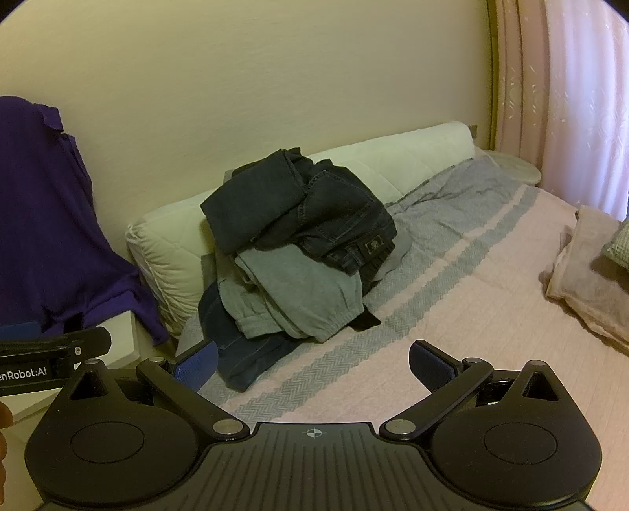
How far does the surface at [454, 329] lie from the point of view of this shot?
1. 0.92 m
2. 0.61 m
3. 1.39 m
2
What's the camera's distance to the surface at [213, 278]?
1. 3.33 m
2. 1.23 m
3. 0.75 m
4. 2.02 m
3
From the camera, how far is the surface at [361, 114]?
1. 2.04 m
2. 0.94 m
2
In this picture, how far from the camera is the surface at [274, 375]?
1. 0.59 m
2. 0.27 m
1
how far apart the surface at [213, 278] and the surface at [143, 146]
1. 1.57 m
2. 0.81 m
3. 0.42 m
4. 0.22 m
3
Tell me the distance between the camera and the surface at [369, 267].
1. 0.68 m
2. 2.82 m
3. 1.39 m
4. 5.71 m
1
